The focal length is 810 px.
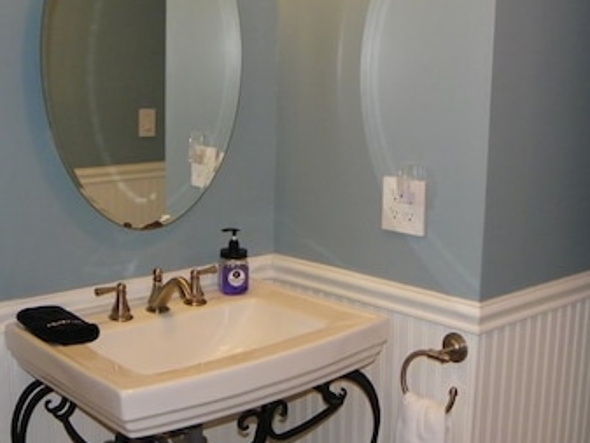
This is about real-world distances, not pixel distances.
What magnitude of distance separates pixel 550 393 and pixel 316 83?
98cm

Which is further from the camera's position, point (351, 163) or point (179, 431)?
point (351, 163)

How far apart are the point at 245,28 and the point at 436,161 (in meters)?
0.63

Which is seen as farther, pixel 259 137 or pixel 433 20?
pixel 259 137

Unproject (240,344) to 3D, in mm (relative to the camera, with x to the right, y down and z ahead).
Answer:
(-131, 297, 1959)

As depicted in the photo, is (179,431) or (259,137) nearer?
(179,431)

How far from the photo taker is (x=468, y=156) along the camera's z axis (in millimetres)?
1751

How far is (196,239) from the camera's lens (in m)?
2.06

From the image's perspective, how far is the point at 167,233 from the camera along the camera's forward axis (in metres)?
1.99

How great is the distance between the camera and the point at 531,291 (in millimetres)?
1900

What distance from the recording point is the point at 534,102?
5.97 feet

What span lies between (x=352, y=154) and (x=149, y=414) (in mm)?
871

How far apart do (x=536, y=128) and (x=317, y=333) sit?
0.69m

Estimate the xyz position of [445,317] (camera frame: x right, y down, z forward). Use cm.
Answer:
(34, 22, 182)

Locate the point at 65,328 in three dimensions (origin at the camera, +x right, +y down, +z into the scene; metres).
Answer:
(-0.45, 0.21, 1.60)

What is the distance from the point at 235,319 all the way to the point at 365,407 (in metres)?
0.40

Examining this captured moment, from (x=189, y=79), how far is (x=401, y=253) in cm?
66

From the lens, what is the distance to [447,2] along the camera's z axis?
1756 mm

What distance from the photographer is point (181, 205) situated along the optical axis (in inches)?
78.8

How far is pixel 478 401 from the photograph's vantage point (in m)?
1.81

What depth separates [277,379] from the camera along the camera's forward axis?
1.55 meters
